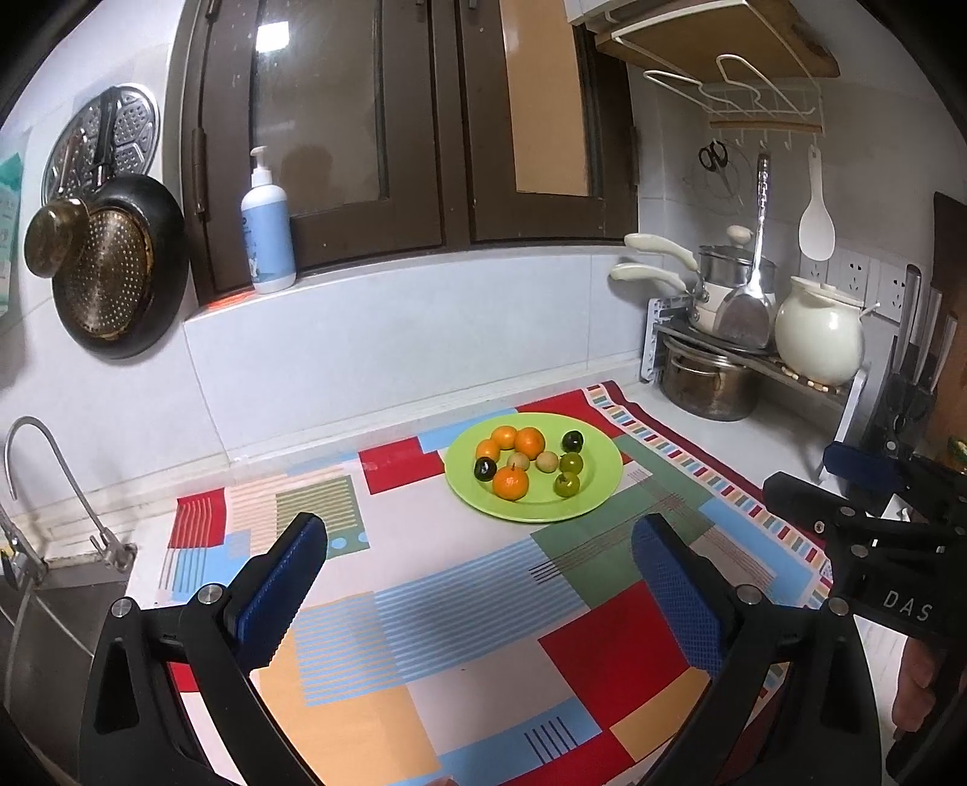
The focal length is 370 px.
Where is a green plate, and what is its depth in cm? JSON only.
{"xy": [542, 506], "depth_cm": 38.8}
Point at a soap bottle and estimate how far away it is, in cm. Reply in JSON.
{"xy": [266, 230], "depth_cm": 34.3}
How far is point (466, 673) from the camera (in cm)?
23.6
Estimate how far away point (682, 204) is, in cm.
54.7
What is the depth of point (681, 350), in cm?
52.8
